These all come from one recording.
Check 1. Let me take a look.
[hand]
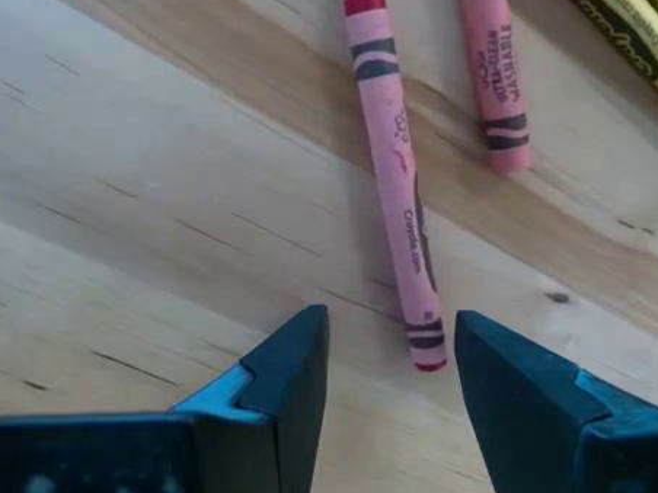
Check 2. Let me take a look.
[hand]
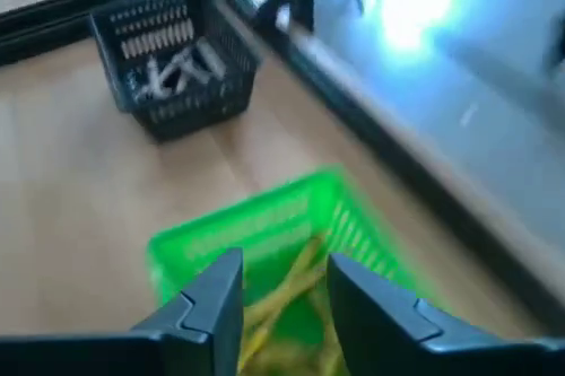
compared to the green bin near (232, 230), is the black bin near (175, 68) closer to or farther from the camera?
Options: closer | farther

farther

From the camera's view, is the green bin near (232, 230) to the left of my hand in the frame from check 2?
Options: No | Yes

Yes

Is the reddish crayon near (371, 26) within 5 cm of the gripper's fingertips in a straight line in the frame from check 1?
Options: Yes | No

No

